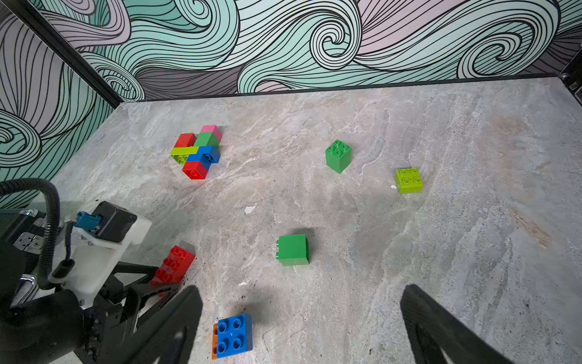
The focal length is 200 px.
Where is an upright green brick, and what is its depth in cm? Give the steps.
Position in the image: (338, 156)
Opposite edges: (330, 167), (346, 144)
Apparent span = sqrt((346 - 330)^2 + (167 - 144)^2) = 28 px
Physical span ≈ 4.8 cm
Distance from the camera = focal length * physical span / apparent span = 200 * 4.8 / 28 = 34.3 cm
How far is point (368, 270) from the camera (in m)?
0.284
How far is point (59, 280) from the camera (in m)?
0.210
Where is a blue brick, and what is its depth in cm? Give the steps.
Position in the image: (235, 335)
Opposite edges: (216, 336), (252, 336)
Apparent span = 252 - 216 = 36 px
Physical span ≈ 3.9 cm
Distance from the camera = focal length * physical span / apparent span = 200 * 3.9 / 36 = 21.7 cm
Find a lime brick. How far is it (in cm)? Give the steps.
Position in the image: (408, 180)
Opposite edges: (407, 168), (410, 193)
Apparent span = sqrt((410 - 407)^2 + (193 - 168)^2) = 25 px
Physical span ≈ 3.8 cm
Distance from the camera = focal length * physical span / apparent span = 200 * 3.8 / 25 = 30.4 cm
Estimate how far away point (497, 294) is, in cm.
24.5
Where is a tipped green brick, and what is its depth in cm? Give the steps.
Position in the image: (292, 250)
Opposite edges: (277, 251), (308, 249)
Apparent span = sqrt((308 - 277)^2 + (251 - 249)^2) = 31 px
Physical span ≈ 4.4 cm
Distance from the camera = focal length * physical span / apparent span = 200 * 4.4 / 31 = 28.4 cm
